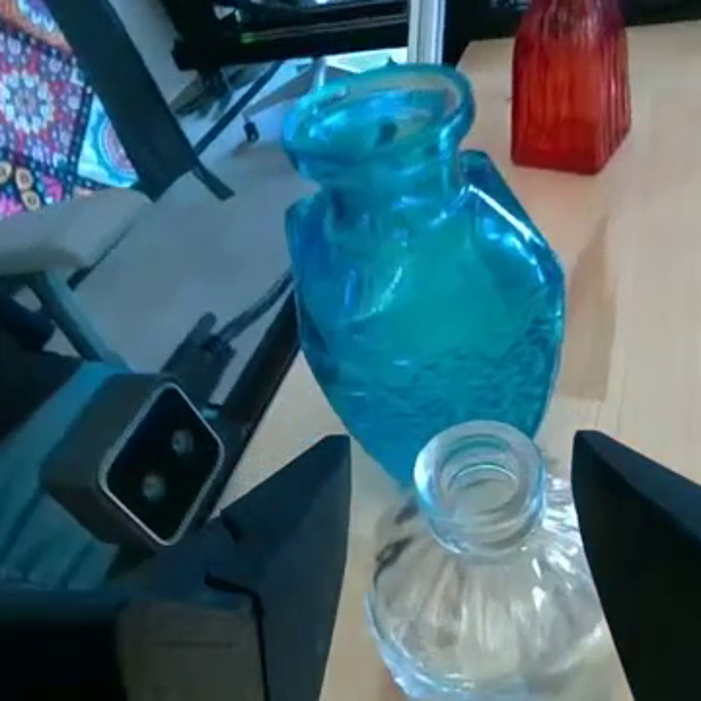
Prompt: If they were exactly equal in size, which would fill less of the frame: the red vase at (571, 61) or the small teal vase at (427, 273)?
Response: the red vase

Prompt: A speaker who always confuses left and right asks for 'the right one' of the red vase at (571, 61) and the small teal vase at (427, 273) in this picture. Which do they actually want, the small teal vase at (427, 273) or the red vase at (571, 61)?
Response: the small teal vase

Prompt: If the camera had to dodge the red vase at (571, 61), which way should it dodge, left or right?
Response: left

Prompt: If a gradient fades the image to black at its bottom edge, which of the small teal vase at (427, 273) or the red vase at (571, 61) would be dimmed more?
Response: the small teal vase

